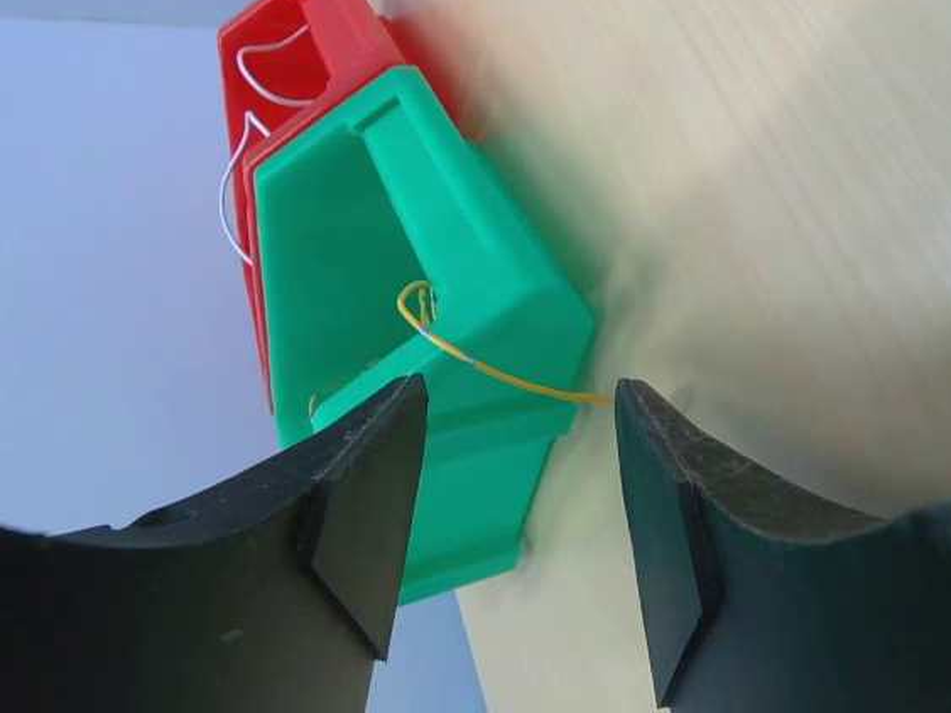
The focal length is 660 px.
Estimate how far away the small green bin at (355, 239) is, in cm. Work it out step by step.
Real size ≈ 14.9 cm
Opposite edges: (277, 154), (530, 503)
Apparent size = √((530 − 277)² + (503 − 154)²) = 431 px
Distance = focal length × real size / apparent size = 660 × 14.9 / 431 = 22.8 cm
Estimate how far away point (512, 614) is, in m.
0.289
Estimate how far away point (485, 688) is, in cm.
34.4
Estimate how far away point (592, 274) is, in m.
0.188
